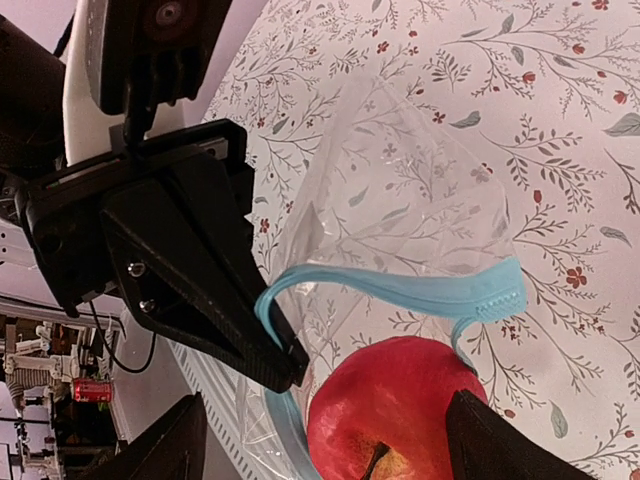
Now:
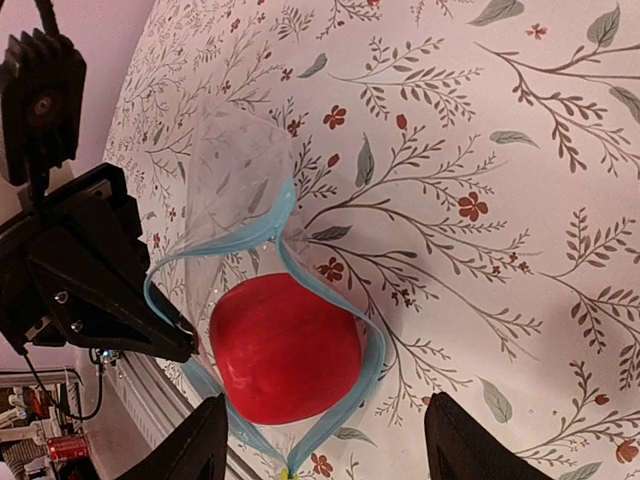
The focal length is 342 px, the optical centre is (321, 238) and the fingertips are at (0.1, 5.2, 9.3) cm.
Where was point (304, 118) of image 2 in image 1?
[452, 164]
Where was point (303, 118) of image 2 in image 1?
[451, 164]
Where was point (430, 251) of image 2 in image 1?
[539, 302]
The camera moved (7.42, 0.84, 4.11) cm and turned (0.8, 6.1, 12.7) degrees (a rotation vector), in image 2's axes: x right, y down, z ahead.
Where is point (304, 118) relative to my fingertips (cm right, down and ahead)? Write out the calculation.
Match in image 1: (452, 164)
Lens distortion: too large to triangulate
Depth ~ 22.5 cm
Right of the camera ~ -1.2 cm
Down from the camera ~ -8.2 cm
Offset = (right, down, depth) - fingertips = (-1.2, -8.2, 22.5) - (0.1, 5.2, 9.3) = (-1.3, -13.4, 13.2) cm
Between the fingers? no
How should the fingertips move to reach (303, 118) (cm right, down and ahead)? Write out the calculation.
Match in image 1: (451, 164)
Lens distortion: too large to triangulate
Depth ~ 22.5 cm
Right of the camera ~ -1.2 cm
Down from the camera ~ -8.2 cm
Offset = (right, down, depth) - fingertips = (-1.2, -8.2, 22.5) - (0.1, 5.2, 9.3) = (-1.3, -13.4, 13.2) cm
Between the fingers? no
